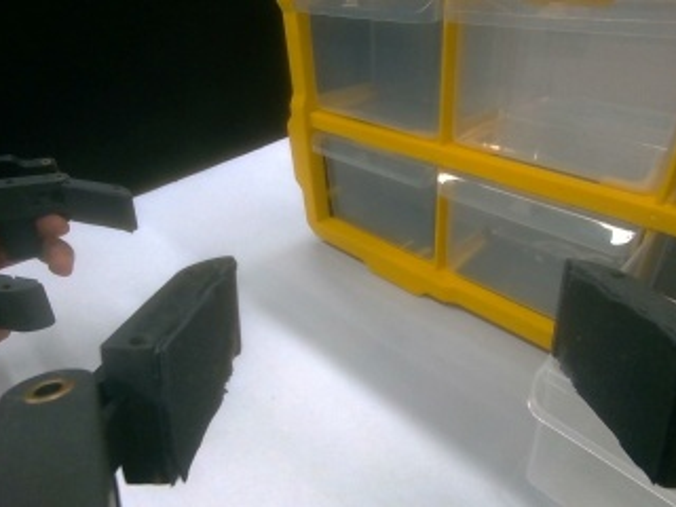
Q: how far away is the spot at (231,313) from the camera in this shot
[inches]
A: 3.5
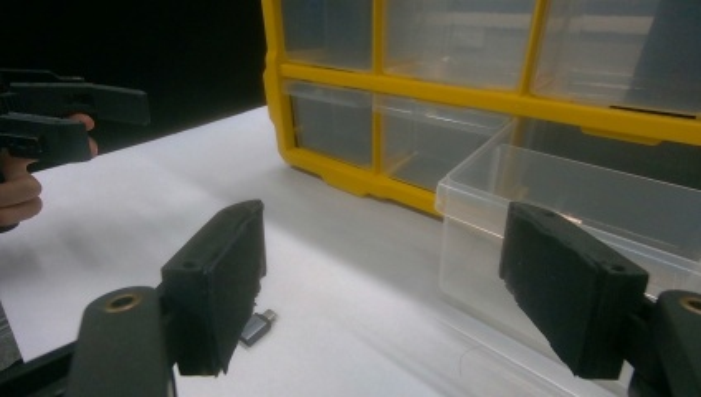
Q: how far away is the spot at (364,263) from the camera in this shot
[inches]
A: 11.1
